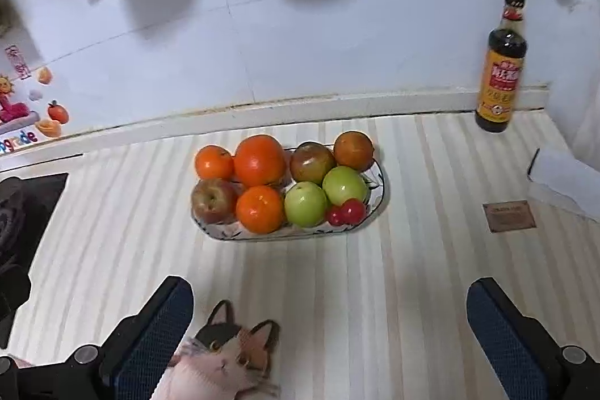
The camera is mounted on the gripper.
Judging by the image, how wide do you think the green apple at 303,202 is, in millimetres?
53 mm

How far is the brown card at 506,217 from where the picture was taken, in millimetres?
449 mm

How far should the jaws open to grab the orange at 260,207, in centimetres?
6.2 cm

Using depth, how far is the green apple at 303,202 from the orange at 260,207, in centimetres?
5.6 cm

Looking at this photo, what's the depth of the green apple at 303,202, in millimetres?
429 mm

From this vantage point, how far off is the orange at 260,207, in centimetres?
43.4 cm

